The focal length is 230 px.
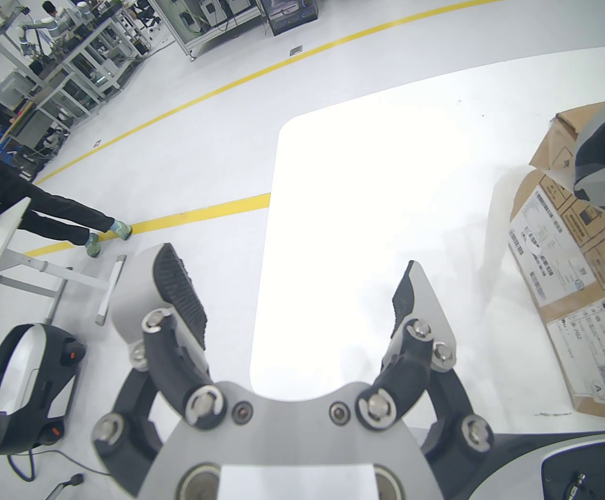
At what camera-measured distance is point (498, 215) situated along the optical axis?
1.023ft

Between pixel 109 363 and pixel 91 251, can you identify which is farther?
pixel 91 251

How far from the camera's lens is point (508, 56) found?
1.212m

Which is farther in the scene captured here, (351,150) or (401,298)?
(351,150)

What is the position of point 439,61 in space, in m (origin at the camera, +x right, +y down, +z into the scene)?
(0.839, -1.155, 1.350)

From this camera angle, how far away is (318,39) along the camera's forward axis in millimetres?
1901

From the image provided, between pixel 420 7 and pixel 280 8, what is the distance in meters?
1.243

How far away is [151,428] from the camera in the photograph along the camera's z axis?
7.0 cm

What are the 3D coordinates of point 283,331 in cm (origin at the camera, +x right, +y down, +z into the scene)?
(-2.9, 12.2, 34.2)

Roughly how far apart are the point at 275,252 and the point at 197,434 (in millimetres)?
353

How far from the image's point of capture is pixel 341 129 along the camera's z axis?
0.475 m

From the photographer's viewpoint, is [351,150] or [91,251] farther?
[91,251]

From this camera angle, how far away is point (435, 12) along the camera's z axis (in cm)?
157.3

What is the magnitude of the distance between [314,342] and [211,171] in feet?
5.240

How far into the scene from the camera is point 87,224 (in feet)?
4.873

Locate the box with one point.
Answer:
(550, 266)

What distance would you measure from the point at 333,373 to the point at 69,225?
7.087 feet

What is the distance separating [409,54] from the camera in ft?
4.774
